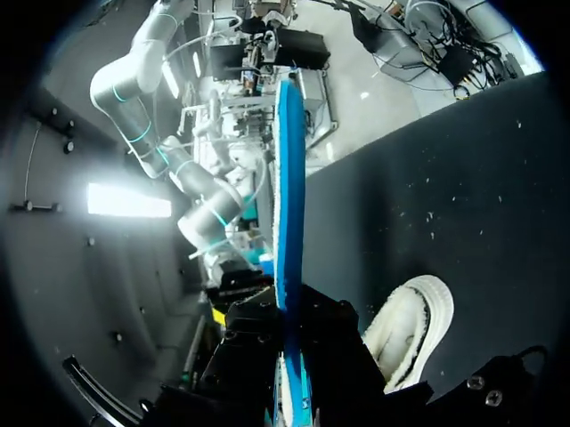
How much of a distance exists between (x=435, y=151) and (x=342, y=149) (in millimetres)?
1595

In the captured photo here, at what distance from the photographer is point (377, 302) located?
0.859 feet

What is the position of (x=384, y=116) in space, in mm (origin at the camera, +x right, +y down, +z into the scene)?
(623, -683, 1004)

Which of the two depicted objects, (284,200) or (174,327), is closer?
(284,200)

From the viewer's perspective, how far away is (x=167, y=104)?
305.1 cm

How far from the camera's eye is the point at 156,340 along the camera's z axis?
7.943 feet

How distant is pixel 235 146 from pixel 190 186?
4.061m

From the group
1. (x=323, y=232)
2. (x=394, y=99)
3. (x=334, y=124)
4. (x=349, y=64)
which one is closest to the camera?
(x=323, y=232)

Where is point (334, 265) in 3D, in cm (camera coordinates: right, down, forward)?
(9.9, 10.6, 40.9)

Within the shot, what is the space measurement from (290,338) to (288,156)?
8.3 centimetres

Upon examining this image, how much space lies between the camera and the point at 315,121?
71.64 inches

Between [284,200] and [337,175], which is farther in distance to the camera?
[337,175]

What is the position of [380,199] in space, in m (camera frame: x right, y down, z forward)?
(0.128, -0.027, 0.245)

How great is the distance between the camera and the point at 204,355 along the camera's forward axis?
3.555m

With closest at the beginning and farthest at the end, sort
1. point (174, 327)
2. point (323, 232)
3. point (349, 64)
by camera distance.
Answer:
1. point (323, 232)
2. point (349, 64)
3. point (174, 327)

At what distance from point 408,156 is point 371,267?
179mm

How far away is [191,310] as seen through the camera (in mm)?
4397

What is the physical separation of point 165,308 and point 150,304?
63.5 centimetres

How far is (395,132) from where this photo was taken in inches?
7.60

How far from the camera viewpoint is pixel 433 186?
0.506 feet

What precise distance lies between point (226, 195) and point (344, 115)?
1.471 meters

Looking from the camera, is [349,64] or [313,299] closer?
[313,299]

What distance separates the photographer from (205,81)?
12.988 ft
